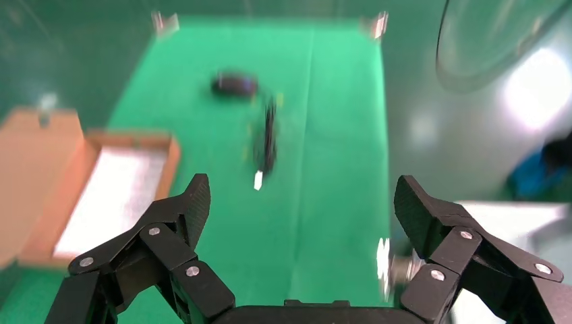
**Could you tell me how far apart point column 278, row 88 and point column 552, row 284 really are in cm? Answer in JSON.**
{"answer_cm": 53.3}

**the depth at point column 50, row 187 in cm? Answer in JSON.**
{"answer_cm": 46.9}

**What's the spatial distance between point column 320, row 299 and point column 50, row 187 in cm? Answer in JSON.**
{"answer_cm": 45.7}

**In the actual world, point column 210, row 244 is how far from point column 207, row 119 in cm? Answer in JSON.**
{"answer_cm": 23.4}

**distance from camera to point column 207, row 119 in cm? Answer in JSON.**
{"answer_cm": 55.4}

